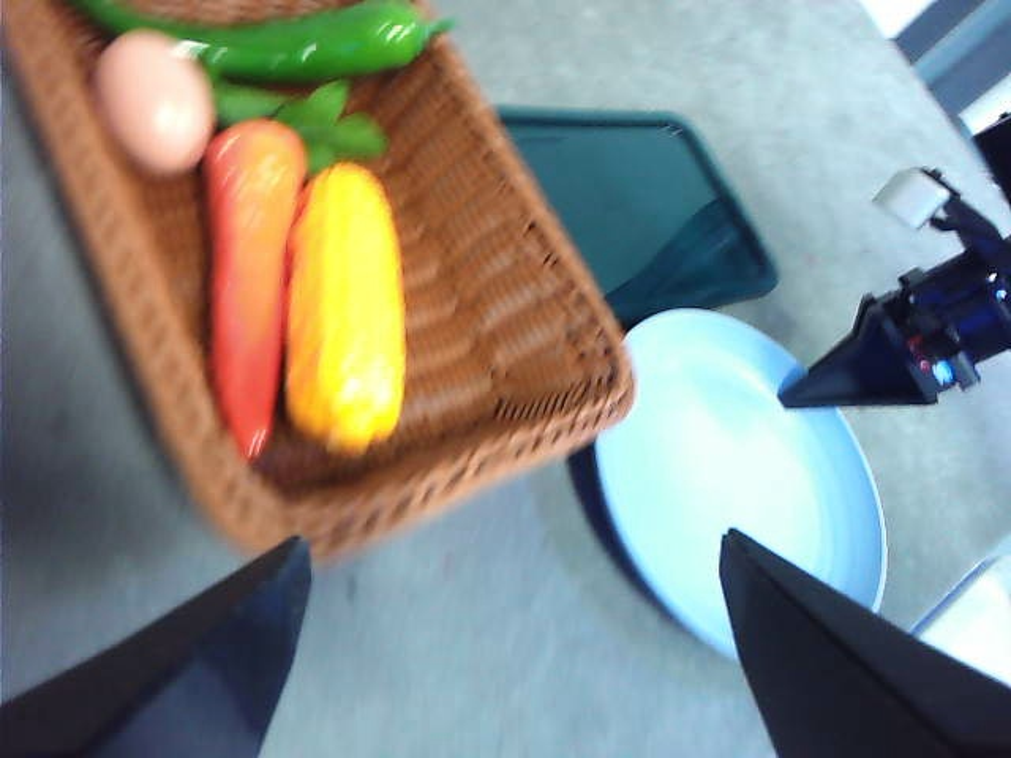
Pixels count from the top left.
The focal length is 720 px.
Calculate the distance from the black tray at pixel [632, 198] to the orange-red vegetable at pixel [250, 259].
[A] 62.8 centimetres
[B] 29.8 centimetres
B

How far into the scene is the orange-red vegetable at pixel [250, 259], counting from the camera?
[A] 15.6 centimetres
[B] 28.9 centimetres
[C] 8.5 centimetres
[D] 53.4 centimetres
B

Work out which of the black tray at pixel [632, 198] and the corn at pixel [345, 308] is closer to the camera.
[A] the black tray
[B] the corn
B

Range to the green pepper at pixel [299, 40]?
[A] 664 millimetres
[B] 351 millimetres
B

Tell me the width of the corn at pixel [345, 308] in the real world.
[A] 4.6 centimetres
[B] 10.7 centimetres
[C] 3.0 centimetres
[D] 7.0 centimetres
A

